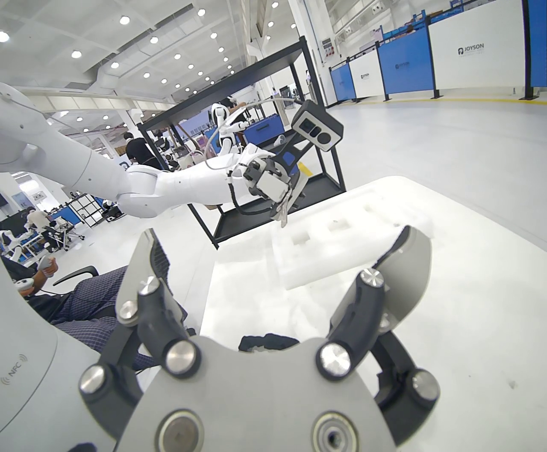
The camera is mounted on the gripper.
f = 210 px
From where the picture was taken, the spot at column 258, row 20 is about 5.03 m away.
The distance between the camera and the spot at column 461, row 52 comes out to 2.25 m.
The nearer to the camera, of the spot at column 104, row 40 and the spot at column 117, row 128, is the spot at column 104, row 40.
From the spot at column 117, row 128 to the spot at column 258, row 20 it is 4.70 m.
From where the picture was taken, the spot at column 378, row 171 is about 1.86 m away.
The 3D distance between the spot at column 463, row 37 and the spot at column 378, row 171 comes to 2.31 m.
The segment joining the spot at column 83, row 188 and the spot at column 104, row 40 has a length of 5.35 m.
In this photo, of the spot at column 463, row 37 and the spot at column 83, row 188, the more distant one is the spot at column 463, row 37.
